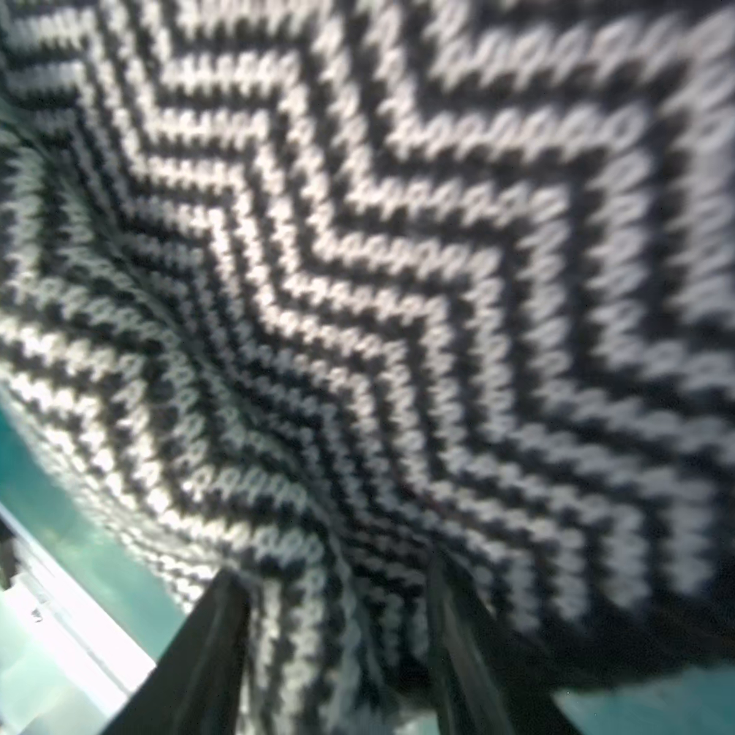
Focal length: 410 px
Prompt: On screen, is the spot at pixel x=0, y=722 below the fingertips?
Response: yes

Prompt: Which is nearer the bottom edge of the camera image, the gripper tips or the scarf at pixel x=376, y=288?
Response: the gripper tips

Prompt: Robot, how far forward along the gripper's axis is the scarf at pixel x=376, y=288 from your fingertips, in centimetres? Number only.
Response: 1.5

